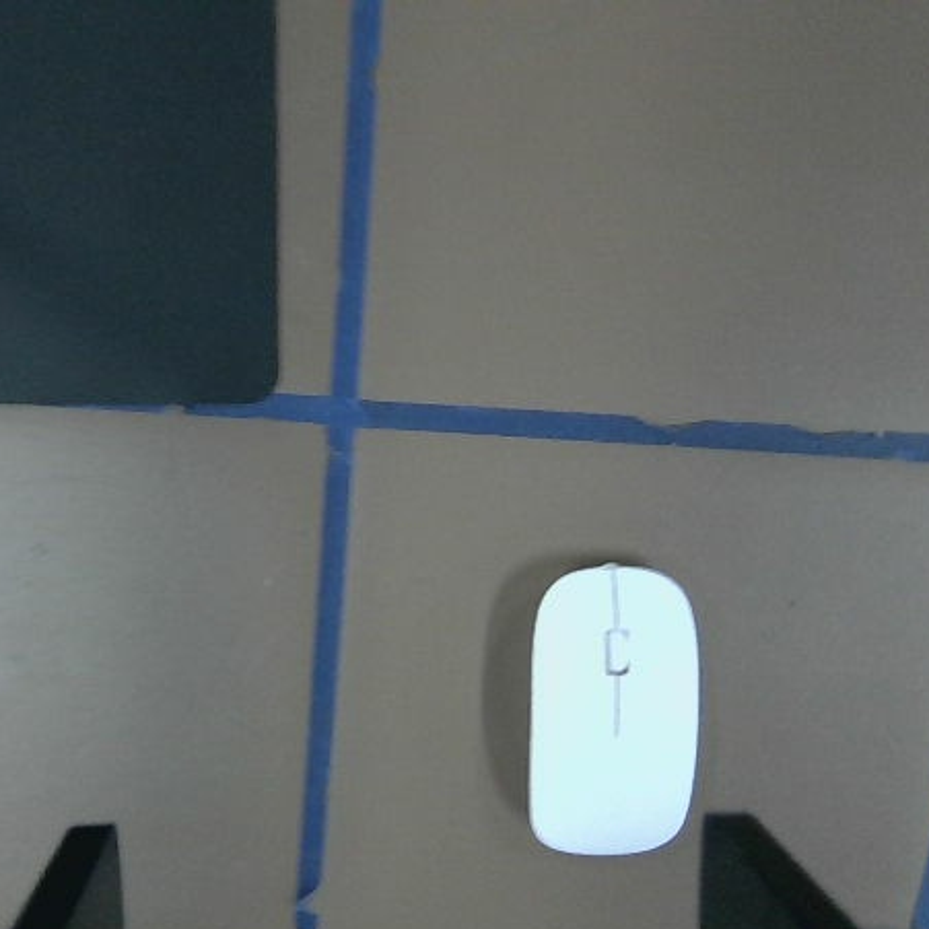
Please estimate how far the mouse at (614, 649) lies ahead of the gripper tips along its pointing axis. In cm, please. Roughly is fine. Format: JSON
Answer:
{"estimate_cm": 18}
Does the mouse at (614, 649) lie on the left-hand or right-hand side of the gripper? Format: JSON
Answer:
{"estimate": "right"}
